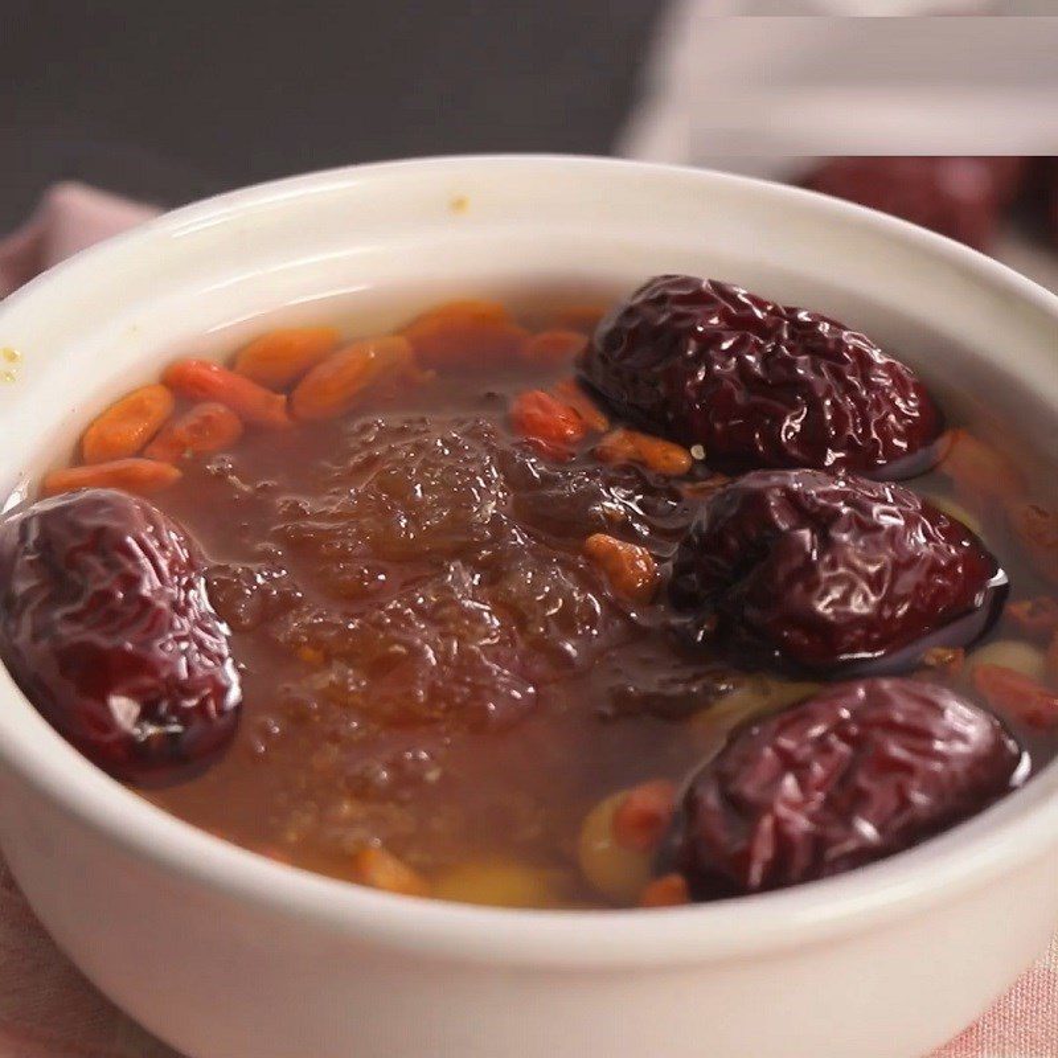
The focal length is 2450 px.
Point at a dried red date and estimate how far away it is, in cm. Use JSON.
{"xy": [758, 381], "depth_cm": 25.9}
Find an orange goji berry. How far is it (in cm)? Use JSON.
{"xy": [113, 476], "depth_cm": 25.5}
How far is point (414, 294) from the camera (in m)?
0.288
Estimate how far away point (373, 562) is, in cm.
24.5
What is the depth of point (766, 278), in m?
0.281
